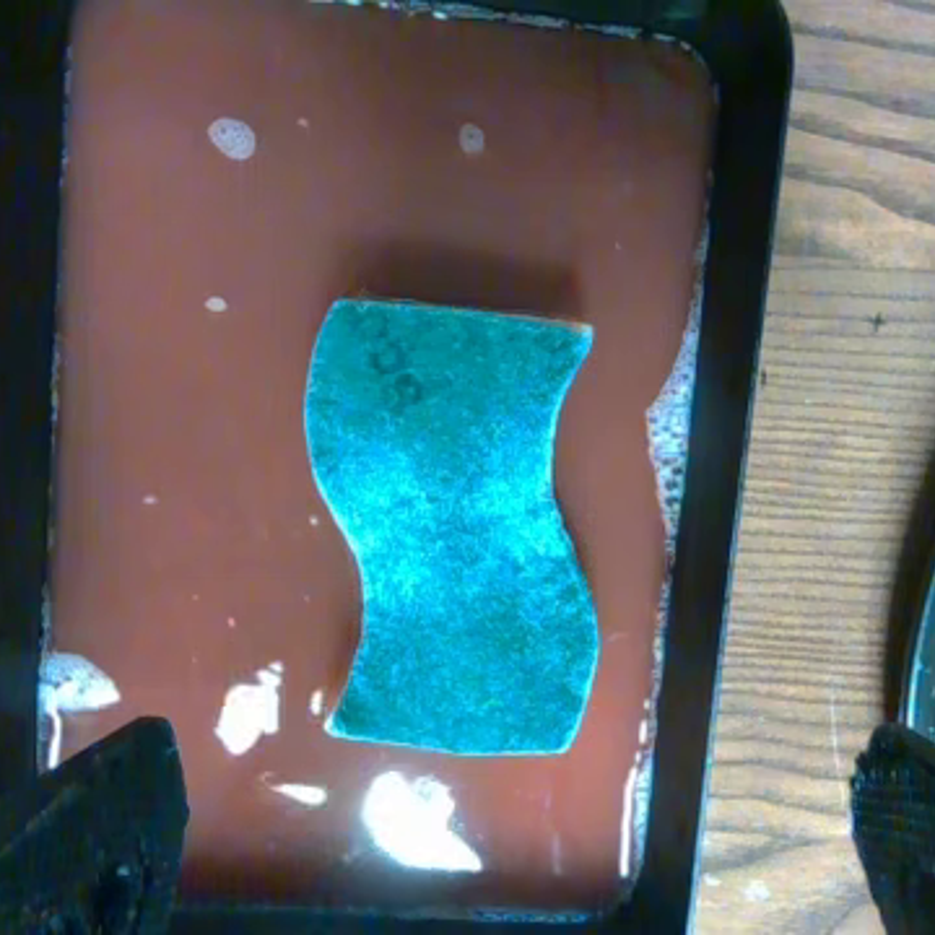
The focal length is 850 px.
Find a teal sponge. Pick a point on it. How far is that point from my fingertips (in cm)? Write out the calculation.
Where the fingertips would meet: pixel (510, 768), depth ≈ 9.5 cm
Teal sponge: pixel (458, 531), depth ≈ 21.4 cm
Forward = object depth - fingertip depth = 21.4 - 9.5 = 11.9 cm
Right of the fingertips ≈ -1.4 cm
Down from the fingertips ≈ -1.8 cm
Straight-line distance = sqrt(forward^2 + right^2 + down^2) = sqrt(11.9^2 + (-1.4)^2 + (-1.8)^2) = 12.1 cm
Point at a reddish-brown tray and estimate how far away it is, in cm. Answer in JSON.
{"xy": [128, 310], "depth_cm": 22.6}
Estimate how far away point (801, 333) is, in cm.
24.5
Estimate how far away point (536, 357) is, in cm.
21.1
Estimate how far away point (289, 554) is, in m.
0.24
